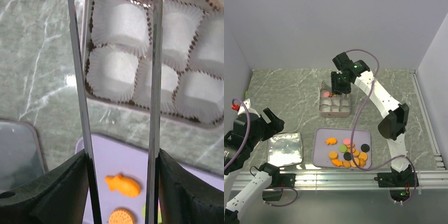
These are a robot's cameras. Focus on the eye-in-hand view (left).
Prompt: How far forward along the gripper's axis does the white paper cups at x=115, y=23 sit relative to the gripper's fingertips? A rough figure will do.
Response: 0.19 meters

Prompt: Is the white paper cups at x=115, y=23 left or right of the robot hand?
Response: left

